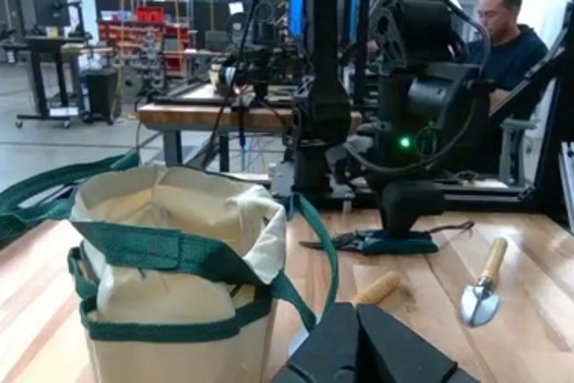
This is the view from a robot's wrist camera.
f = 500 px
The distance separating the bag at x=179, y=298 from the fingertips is 154mm.
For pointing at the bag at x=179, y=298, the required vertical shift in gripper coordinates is down.
